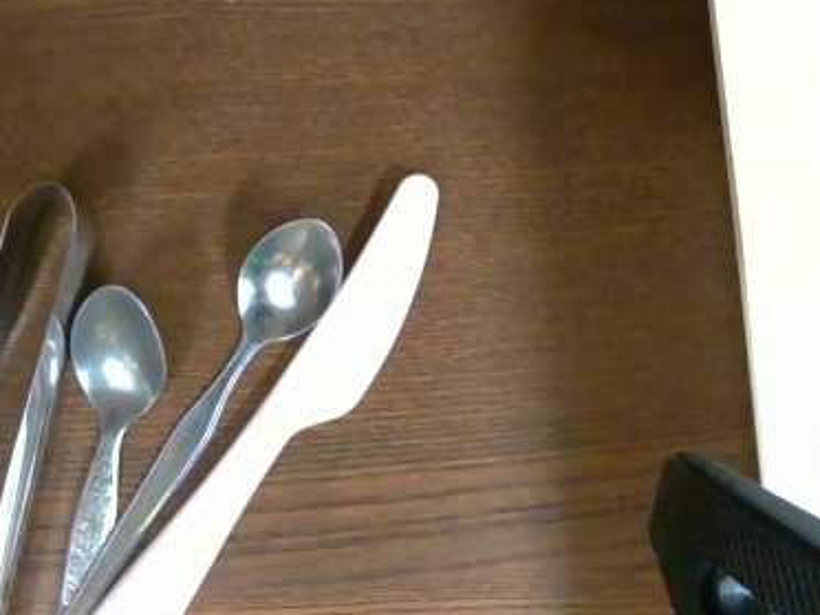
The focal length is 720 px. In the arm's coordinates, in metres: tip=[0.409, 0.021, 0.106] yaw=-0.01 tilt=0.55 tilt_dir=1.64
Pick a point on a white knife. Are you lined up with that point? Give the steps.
White knife: pixel (333, 369)
Going straight down, the gripper lands at: (333, 396)
Offset right in the picture ~ 0.000 m
Offset up in the picture ~ 0.007 m
Picture right, in the arm's axes = (cos(yaw), sin(yaw)) = (cos(-0.01), sin(-0.01)) = (1.000, -0.010)
Picture up, in the arm's axes = (-sin(yaw), cos(yaw)) = (0.010, 1.000)
Move = offset right * picture right + offset up * picture up = 0.000 * (1.000, -0.010) + 0.007 * (0.010, 1.000) = (0.000, 0.007) m
Goal = tip + move = (0.409, 0.021) + (0.000, 0.007) = (0.409, 0.028) m
Distance to move = sqrt(0.000**2 + 0.007**2) = 0.007 m
Lined up (within 0.02 m)? 0.007 < 0.02, so yes
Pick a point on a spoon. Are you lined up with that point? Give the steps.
Spoon: pixel (120, 353)
Going straight down, the gripper lands at: (333, 396)
Offset right in the picture ~ -0.057 m
Offset up in the picture ~ 0.012 m
Picture right, in the arm's axes = (cos(yaw), sin(yaw)) = (cos(-0.01), sin(-0.01)) = (1.000, -0.010)
Picture up, in the arm's axes = (-sin(yaw), cos(yaw)) = (0.010, 1.000)
Move = offset right * picture right + offset up * picture up = -0.057 * (1.000, -0.010) + 0.012 * (0.010, 1.000) = (-0.057, 0.013) m
Goal = tip + move = (0.409, 0.021) + (-0.057, 0.013) = (0.352, 0.034) m
Distance to move = sqrt((-0.057)**2 + 0.013**2) = 0.058 m
Lined up (within 0.02 m)? 0.058 >= 0.02, so no
